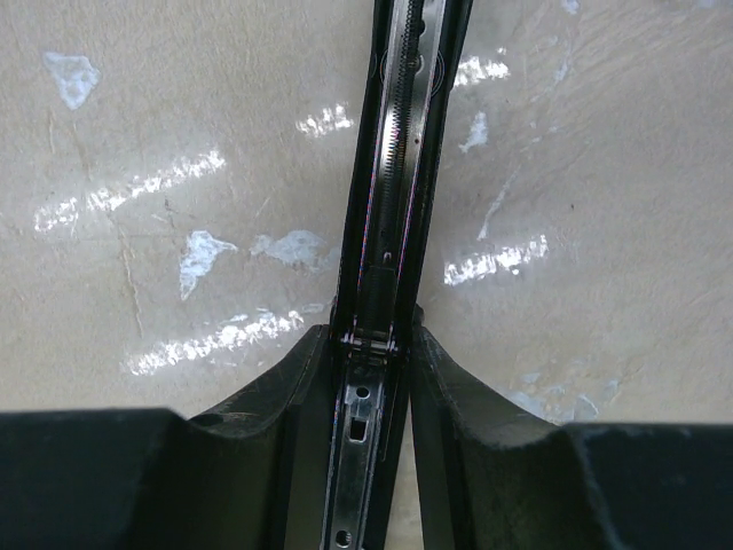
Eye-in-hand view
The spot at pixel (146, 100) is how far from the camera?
Maybe 14.8 cm.
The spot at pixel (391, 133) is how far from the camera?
Maybe 12.1 cm.
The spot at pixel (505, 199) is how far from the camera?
Maybe 15.8 cm.
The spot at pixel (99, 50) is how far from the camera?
Maybe 14.3 cm.
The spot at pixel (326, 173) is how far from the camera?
Maybe 15.6 cm.
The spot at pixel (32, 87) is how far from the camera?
Maybe 14.7 cm.
